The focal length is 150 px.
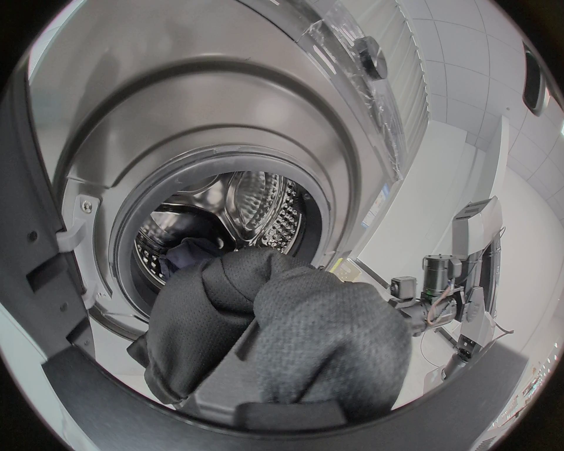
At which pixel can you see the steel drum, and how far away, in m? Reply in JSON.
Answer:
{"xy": [259, 201], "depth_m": 0.522}

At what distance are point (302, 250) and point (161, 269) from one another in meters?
0.367

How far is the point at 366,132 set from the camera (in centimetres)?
17.4

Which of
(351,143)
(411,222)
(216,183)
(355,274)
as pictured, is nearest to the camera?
(351,143)

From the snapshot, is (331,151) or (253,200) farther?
(253,200)

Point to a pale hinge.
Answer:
(72, 232)

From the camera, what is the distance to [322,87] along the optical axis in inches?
4.44

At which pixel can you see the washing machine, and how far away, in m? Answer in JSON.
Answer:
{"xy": [193, 106], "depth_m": 0.085}

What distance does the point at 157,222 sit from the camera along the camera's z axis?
35.6 cm

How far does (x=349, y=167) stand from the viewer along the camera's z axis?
208 millimetres

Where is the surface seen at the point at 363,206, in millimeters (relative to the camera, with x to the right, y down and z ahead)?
(162, -36, 279)

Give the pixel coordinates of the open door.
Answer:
[25, 194]

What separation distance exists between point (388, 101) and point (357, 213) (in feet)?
0.662

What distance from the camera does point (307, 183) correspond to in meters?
0.176

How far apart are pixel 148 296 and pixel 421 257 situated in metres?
2.726

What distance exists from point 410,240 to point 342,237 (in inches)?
90.95

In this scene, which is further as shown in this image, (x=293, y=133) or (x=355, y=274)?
(x=355, y=274)

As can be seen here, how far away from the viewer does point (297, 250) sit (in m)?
0.325

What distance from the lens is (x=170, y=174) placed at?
0.320 ft

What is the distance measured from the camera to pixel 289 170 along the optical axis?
0.153 metres

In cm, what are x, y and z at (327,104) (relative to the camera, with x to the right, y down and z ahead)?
(4.6, -12.4, 12.7)

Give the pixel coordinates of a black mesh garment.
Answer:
[329,335]
